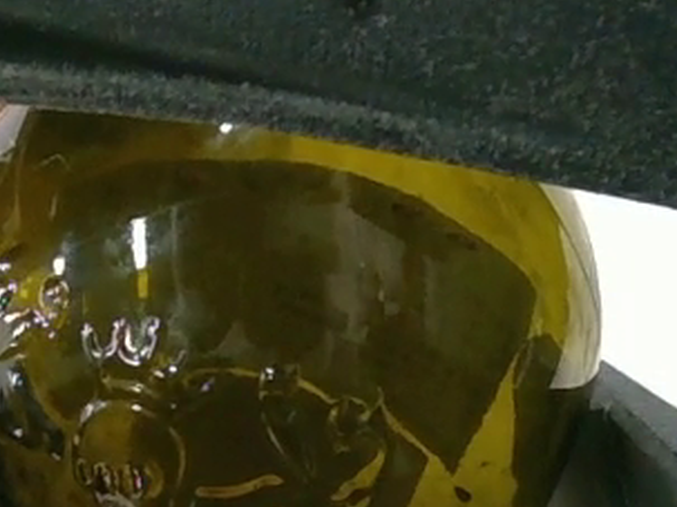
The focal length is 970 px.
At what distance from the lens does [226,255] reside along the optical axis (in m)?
0.09

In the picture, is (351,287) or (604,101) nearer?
(604,101)

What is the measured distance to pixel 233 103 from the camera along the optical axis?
0.212 feet

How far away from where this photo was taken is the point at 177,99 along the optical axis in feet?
0.21

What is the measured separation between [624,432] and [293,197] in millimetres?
45

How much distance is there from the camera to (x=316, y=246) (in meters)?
0.09

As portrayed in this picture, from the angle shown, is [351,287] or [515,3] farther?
[351,287]

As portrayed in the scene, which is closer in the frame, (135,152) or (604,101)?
(604,101)

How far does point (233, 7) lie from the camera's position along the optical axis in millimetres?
62

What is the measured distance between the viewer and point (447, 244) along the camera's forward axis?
3.63 inches

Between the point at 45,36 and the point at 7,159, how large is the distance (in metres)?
0.04

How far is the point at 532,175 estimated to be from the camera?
0.07 m

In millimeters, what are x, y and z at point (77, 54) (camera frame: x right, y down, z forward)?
(-18, -13, 64)

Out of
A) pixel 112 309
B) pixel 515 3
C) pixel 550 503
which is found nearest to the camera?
pixel 515 3

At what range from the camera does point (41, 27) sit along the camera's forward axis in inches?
2.54

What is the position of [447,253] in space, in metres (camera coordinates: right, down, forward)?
(0.010, 0.000, 0.092)

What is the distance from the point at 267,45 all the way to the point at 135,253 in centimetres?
3.1

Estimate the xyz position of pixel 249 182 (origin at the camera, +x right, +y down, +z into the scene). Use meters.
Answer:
(-0.008, -0.007, 0.088)

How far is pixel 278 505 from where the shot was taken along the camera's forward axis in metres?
0.09

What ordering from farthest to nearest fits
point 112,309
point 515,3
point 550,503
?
point 550,503 → point 112,309 → point 515,3

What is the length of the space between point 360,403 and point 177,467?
18 mm

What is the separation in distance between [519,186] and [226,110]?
4.1 centimetres

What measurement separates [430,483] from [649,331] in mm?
219
